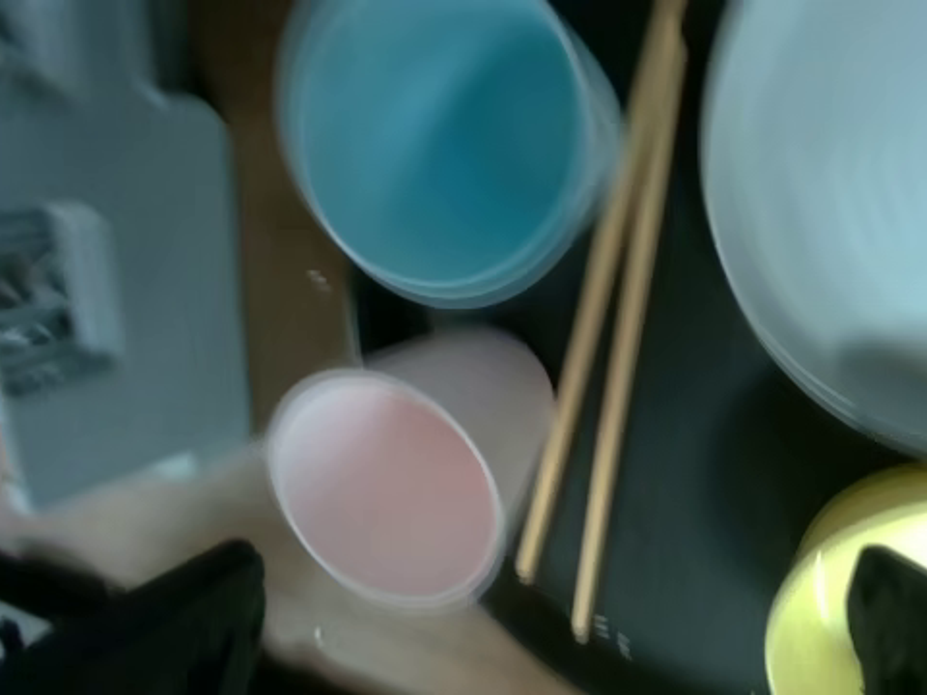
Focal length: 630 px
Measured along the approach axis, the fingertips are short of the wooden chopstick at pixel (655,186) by 5.6 inches.
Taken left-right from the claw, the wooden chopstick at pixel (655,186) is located 1.3 inches to the right.
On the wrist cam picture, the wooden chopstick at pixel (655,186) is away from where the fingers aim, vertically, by 1.3 inches up.
